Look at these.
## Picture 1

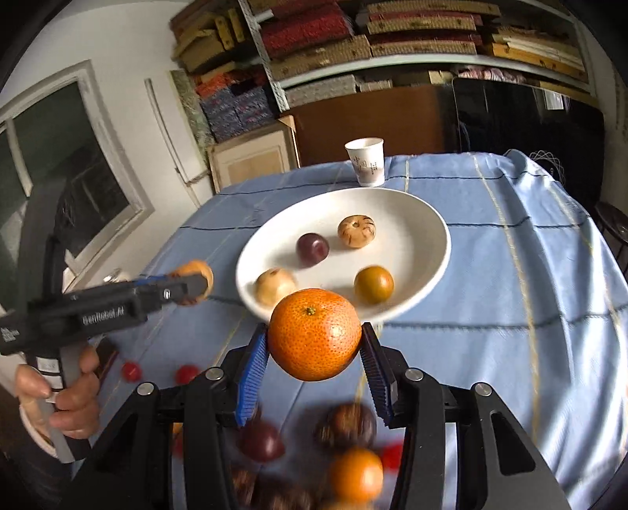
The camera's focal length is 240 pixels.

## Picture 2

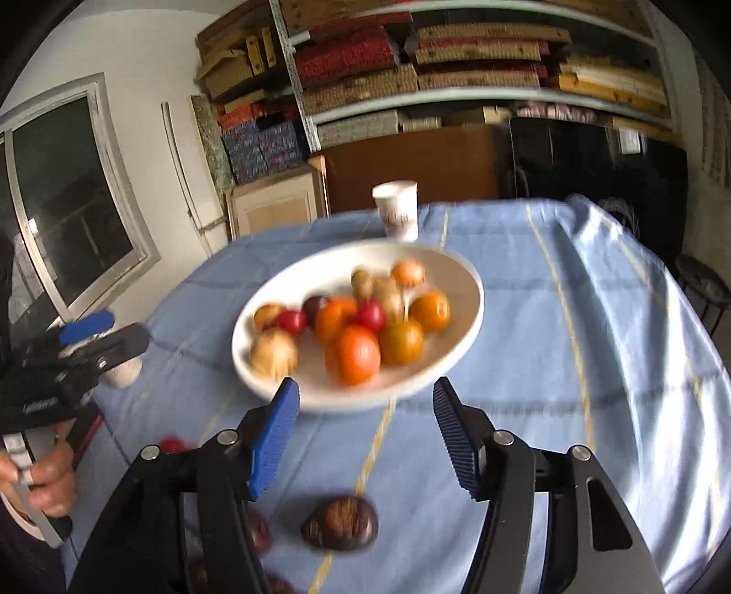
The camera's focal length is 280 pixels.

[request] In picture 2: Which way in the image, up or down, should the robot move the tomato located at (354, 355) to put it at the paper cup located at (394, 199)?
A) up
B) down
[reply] A
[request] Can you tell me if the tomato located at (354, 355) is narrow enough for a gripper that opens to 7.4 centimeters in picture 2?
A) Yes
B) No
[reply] A
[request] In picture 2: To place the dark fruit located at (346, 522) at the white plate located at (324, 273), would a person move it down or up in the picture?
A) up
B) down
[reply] A
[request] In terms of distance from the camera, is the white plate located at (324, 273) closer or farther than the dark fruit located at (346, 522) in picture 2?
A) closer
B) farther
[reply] B
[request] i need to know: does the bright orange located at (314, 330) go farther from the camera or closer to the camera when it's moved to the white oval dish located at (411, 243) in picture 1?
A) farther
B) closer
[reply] A
